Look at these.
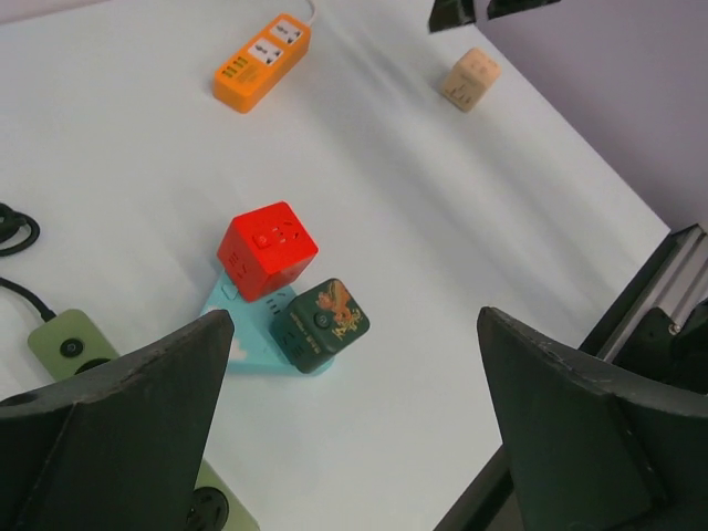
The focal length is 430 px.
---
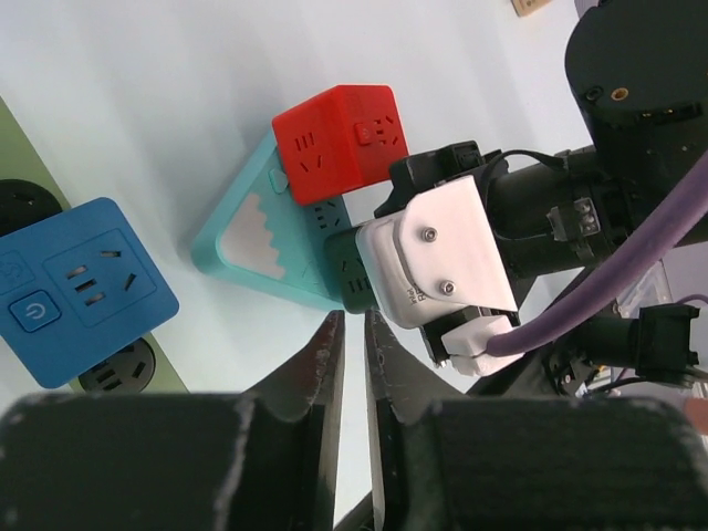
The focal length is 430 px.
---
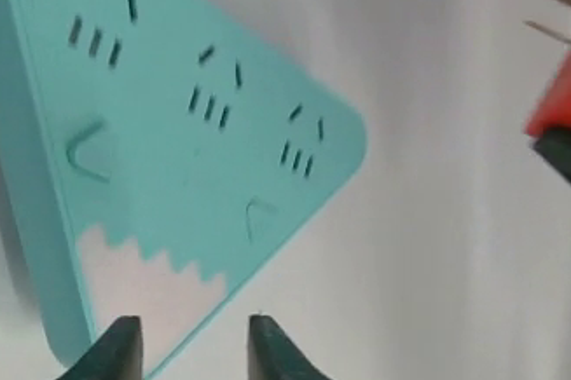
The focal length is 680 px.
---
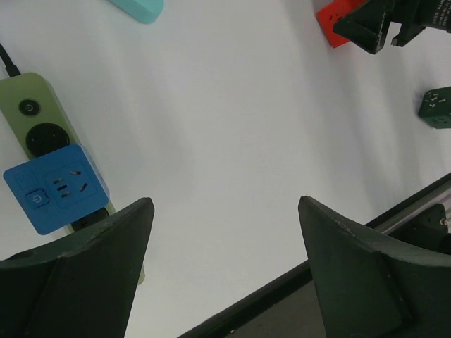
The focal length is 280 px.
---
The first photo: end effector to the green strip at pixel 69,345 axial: 9 centimetres
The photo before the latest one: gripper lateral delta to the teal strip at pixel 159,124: left 1 centimetre
